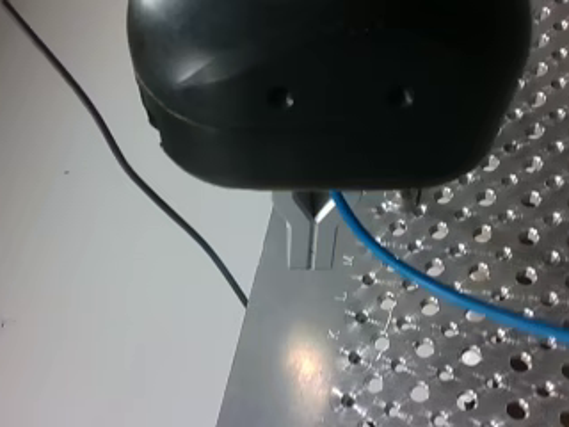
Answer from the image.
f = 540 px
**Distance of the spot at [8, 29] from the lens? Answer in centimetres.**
168.3 cm.

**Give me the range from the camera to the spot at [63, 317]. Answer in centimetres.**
116.3 cm.

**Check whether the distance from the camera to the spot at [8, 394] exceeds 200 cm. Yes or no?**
No.

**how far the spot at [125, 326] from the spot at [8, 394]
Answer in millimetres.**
295 mm.

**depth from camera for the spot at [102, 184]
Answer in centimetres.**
128.9 cm.

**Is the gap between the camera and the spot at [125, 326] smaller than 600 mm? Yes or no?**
No.

